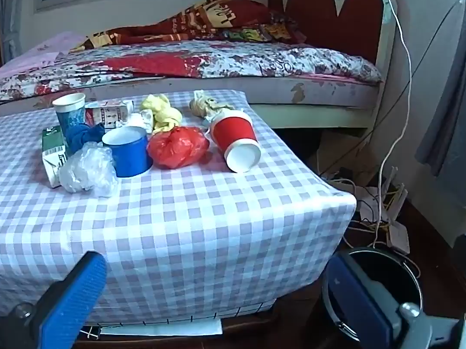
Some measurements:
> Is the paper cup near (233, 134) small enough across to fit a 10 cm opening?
Yes
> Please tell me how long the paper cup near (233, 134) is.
Around 10.1 cm
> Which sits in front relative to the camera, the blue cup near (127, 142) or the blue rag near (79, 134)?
The blue cup
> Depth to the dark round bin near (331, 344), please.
Around 40.7 cm
